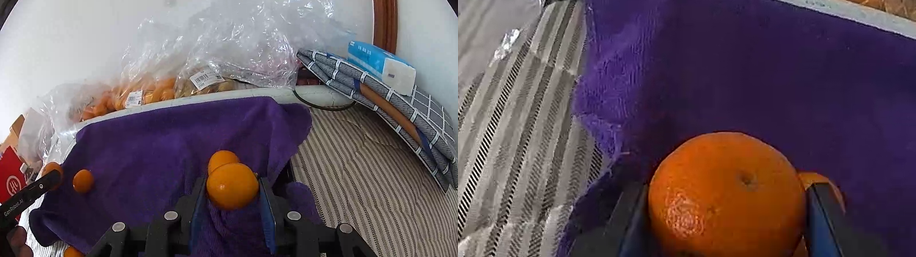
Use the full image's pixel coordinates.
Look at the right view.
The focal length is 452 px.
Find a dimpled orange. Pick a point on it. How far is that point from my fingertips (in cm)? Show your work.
Where the fingertips would meet: at (727, 196), depth ≈ 13.1 cm
Dimpled orange: at (728, 207), depth ≈ 10.1 cm
Forward = object depth - fingertip depth = 10.1 - 13.1 = -3.0 cm
Right of the fingertips ≈ 0.0 cm
Down from the fingertips ≈ -0.5 cm
Total distance = sqrt(forward^2 + right^2 + down^2) = sqrt((-3.0)^2 + 0.0^2 + (-0.5)^2) = 3.0 cm
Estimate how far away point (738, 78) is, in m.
0.218
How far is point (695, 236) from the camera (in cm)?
9.9
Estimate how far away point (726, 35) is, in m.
0.221
